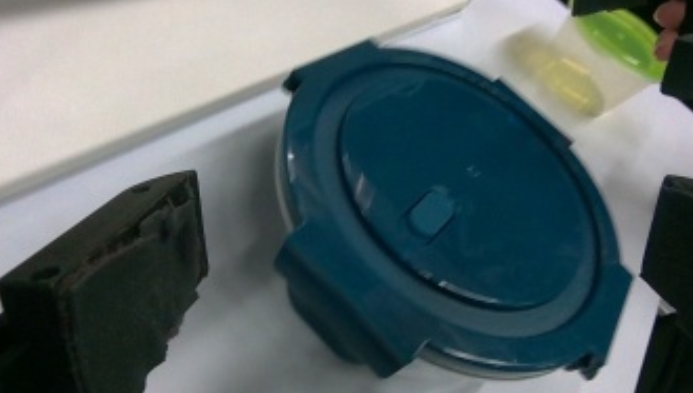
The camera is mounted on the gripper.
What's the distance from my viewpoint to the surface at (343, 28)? 29.7 centimeters
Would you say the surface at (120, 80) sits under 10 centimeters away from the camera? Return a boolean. False
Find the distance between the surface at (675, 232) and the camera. 7.6 centimeters
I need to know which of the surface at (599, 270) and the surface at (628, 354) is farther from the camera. The surface at (628, 354)
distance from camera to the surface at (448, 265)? 14.7 centimeters
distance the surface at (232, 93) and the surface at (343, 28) 10.3 centimeters
